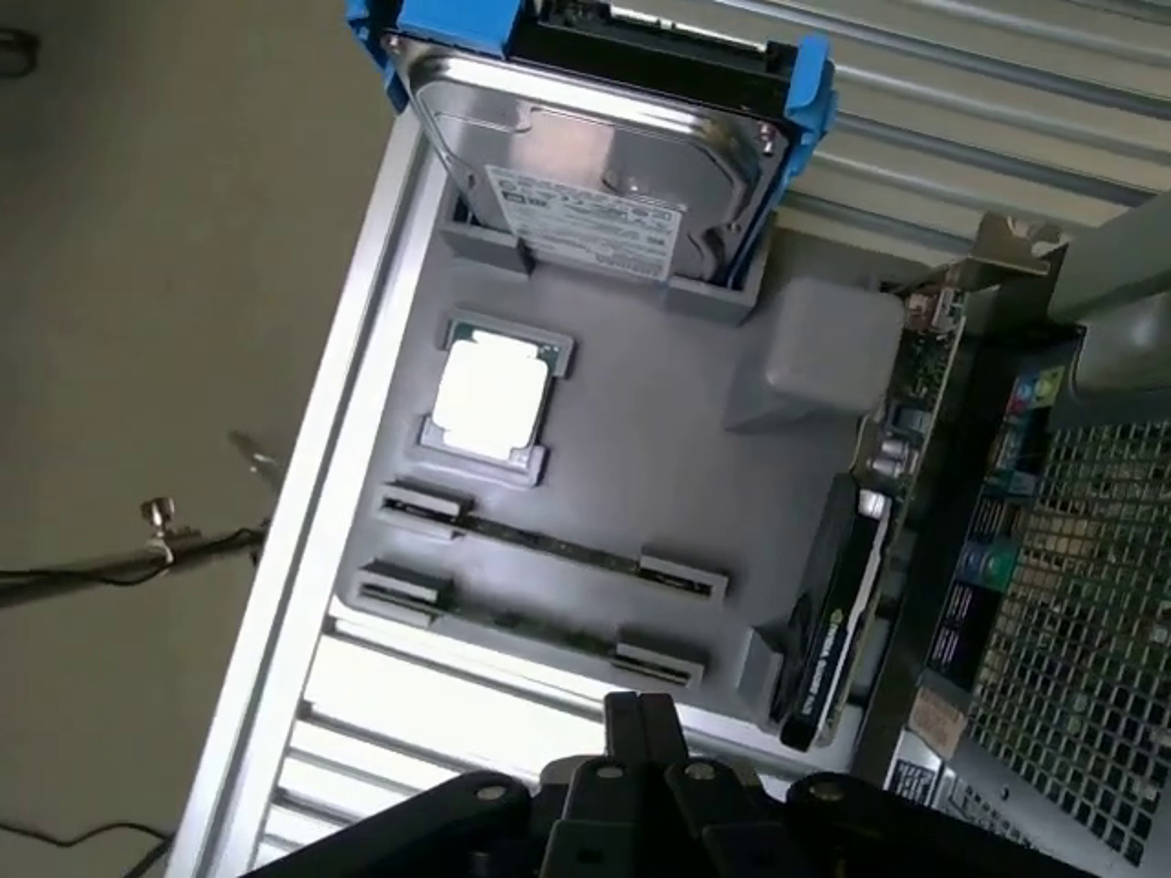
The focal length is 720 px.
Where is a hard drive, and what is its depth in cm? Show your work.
Pixel: (635, 147)
Opposite edges: (409, 103), (793, 172)
Size in pixels = √((793 - 409)² + (172 - 103)²) = 390 px
Physical size ≈ 10.0 cm
Depth = focal length · physical size / size in pixels = 720 · 10.0 / 390 = 18.5 cm
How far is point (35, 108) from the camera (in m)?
1.285
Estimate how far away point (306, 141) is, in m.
1.228
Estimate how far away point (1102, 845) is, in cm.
17.1
